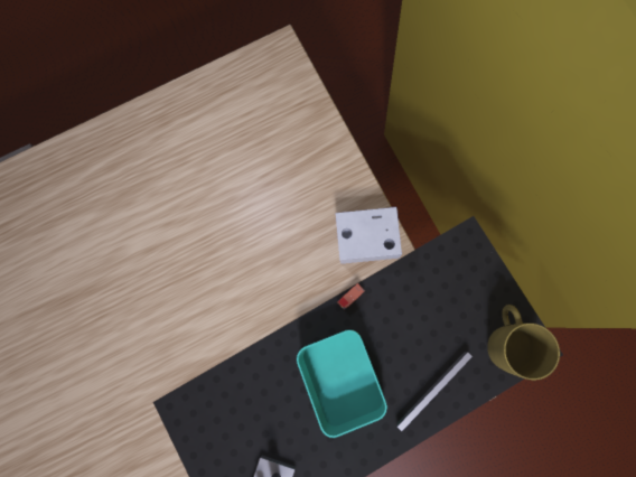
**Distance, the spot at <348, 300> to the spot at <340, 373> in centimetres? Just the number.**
13.2

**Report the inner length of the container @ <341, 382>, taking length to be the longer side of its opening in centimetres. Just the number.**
14.7

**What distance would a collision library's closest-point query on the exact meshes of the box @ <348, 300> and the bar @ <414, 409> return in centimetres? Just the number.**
20.5

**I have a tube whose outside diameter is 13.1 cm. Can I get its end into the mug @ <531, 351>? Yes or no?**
No.

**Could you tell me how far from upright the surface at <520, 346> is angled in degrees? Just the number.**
90

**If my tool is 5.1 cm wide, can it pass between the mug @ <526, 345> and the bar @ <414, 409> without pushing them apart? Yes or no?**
No.

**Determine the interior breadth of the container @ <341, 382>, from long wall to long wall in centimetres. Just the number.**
10.8

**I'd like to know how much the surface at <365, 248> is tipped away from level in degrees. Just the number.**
0

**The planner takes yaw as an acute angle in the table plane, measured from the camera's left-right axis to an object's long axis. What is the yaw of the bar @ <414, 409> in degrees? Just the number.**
44

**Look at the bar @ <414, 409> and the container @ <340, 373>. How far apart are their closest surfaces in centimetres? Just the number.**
3.8

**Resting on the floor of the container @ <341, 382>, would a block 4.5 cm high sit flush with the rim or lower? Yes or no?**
Yes.

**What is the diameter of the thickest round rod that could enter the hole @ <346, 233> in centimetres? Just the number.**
2.0

